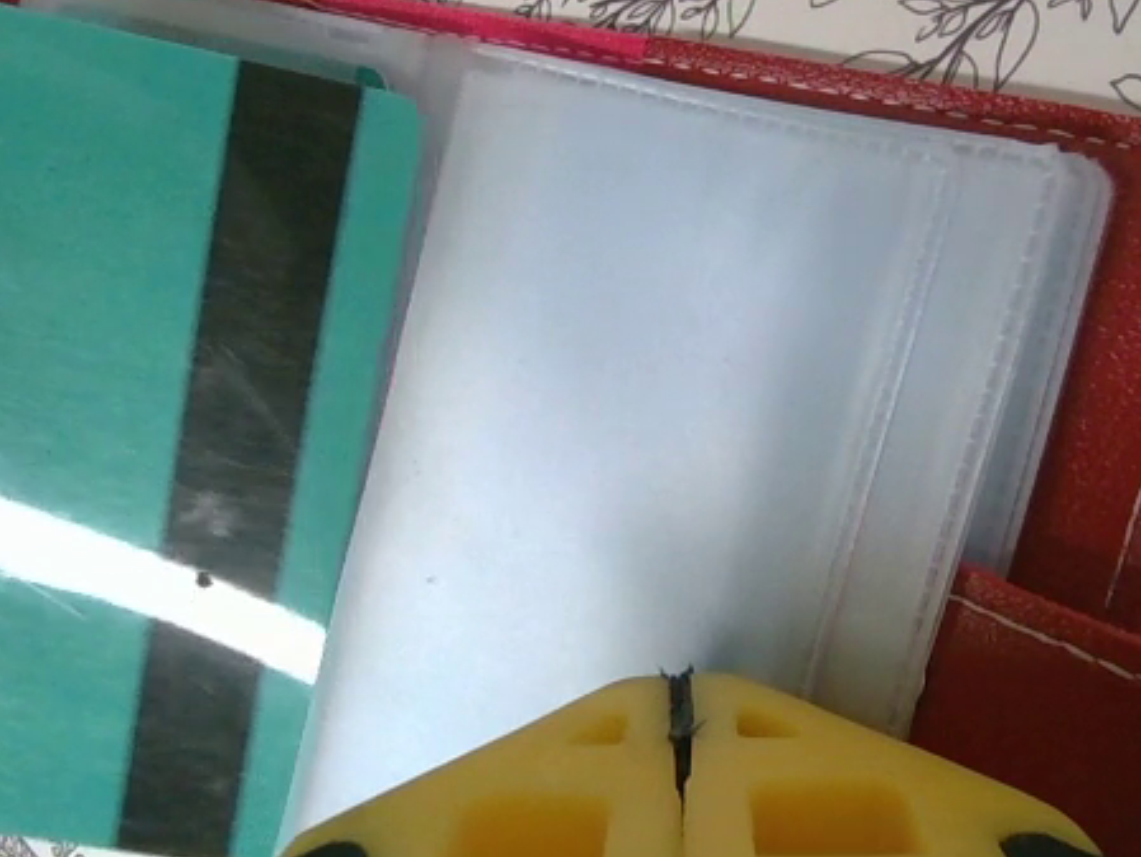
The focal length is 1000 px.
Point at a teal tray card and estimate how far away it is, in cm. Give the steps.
Pixel: (128, 245)
Edge pixels: (25, 832), (139, 37)
Size in the image = sqrt((139 - 25)^2 + (832 - 37)^2) = 803 px
Actual size: about 8.6 cm
Distance from the camera = focal length * actual size / size in the image = 1000 * 8.6 / 803 = 10.7 cm
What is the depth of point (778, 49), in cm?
10.0
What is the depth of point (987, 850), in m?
0.061
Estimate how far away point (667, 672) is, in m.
0.094
